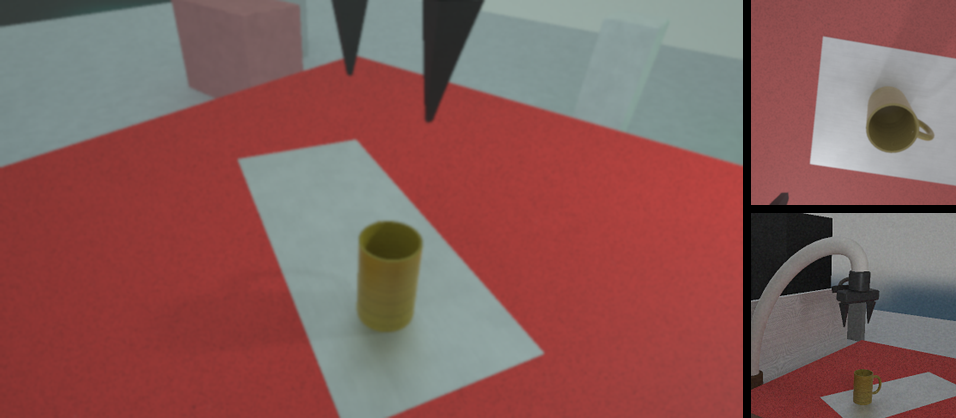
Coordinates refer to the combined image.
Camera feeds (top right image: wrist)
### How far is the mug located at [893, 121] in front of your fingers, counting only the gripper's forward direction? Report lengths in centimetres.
Looks like 26.7 cm.

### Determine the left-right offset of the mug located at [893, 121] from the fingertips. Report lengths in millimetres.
Probably 28 mm to the right.

